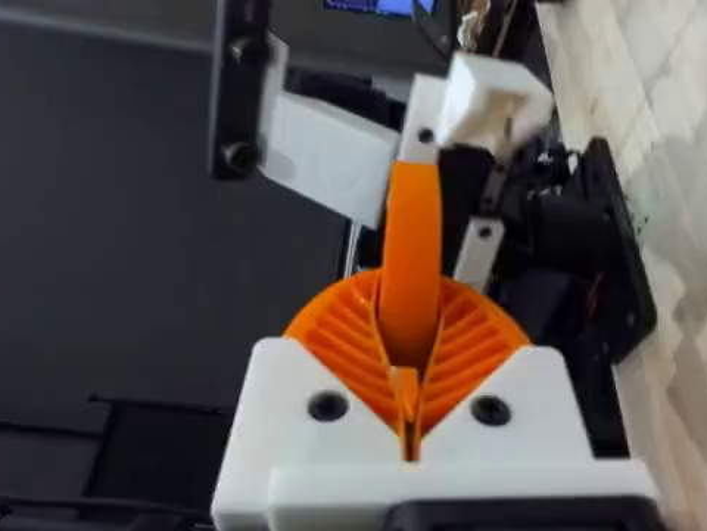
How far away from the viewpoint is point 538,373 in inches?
5.77

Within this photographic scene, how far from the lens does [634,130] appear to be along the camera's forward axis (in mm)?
418

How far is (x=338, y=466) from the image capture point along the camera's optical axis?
0.11 meters

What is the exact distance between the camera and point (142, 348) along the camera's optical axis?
7.234 feet

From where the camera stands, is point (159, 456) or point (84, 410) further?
point (84, 410)

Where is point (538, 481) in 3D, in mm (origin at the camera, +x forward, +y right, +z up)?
(107, 37, -44)

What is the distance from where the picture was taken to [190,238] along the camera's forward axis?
2.52 meters

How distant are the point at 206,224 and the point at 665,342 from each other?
2.41m

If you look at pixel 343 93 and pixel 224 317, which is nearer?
pixel 343 93

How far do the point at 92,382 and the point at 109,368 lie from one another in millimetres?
78

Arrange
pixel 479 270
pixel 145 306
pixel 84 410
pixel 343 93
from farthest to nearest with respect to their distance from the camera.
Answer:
pixel 145 306 > pixel 84 410 > pixel 343 93 > pixel 479 270

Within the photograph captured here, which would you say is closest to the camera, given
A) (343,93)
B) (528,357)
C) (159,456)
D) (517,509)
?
(517,509)

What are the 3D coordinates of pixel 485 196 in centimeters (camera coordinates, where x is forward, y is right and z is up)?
(28.9, 7.2, 3.7)

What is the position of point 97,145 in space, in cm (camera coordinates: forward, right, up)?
(269.6, -123.2, 58.4)

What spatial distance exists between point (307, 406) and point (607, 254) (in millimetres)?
338

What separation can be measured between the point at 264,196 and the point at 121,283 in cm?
77.3

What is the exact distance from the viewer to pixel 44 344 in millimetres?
2189

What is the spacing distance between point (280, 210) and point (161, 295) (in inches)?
27.53

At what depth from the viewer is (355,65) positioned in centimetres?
345.4

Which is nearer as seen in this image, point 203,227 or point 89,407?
point 89,407

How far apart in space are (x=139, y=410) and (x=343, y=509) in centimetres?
198.7

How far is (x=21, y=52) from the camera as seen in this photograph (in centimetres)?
290.4

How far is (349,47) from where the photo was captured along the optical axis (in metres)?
3.32
